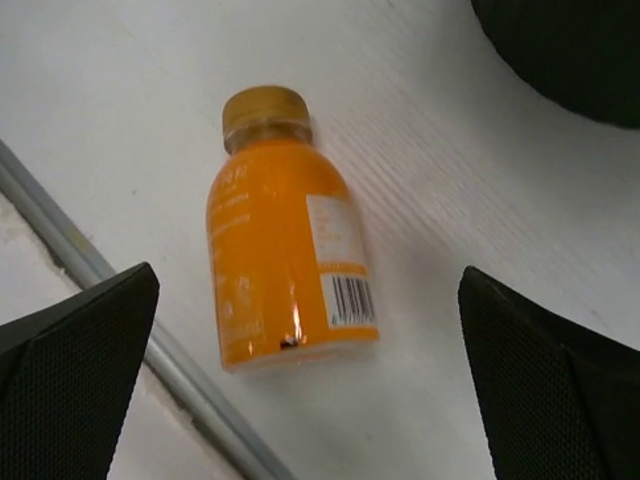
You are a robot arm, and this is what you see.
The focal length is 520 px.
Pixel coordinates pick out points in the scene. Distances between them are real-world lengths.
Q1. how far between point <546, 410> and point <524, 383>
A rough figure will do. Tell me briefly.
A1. It comes to 1 centimeter.

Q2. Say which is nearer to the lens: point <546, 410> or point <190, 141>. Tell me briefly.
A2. Point <546, 410> is closer to the camera.

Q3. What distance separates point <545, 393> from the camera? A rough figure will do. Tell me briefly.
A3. Somewhere near 9 centimeters.

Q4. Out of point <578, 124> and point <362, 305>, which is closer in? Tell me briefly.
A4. Point <362, 305> is closer.

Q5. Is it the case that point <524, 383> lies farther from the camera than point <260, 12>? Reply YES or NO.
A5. NO

